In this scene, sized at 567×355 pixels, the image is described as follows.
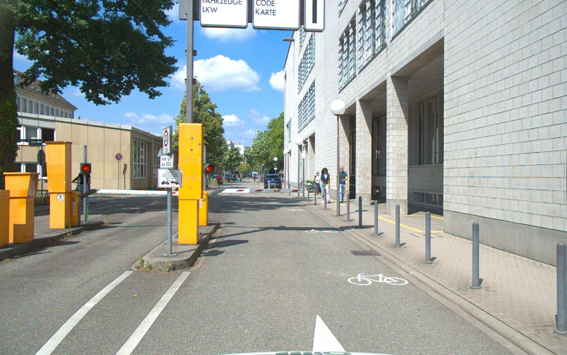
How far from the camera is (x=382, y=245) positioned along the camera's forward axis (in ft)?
33.2

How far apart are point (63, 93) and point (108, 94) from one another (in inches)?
123

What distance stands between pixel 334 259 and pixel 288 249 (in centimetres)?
130

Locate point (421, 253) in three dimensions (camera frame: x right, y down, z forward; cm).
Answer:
(251, 142, 896)

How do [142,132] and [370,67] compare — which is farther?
[142,132]

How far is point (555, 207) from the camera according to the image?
768 cm

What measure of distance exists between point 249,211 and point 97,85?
11.4m

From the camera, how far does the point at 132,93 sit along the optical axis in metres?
25.8

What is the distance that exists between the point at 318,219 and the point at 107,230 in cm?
672

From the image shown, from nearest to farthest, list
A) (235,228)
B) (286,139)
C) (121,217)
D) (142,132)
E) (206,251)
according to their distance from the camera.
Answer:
(206,251) → (235,228) → (121,217) → (142,132) → (286,139)

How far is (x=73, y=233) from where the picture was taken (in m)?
11.4

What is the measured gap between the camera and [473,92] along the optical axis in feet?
34.7

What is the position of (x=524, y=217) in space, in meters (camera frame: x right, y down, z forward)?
(4.25, 0.73, 8.56)

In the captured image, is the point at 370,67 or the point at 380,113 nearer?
the point at 370,67

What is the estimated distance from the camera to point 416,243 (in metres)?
10.3

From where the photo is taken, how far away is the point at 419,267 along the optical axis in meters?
7.81

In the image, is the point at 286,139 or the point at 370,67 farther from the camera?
the point at 286,139

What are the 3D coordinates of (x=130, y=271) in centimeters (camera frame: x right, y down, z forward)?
(-242, 141, 732)

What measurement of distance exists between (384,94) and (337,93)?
306 inches

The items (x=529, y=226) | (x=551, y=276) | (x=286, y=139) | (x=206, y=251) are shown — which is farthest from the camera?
(x=286, y=139)

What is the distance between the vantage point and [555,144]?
771 cm

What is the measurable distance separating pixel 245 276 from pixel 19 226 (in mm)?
5117

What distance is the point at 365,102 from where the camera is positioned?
22.4 m
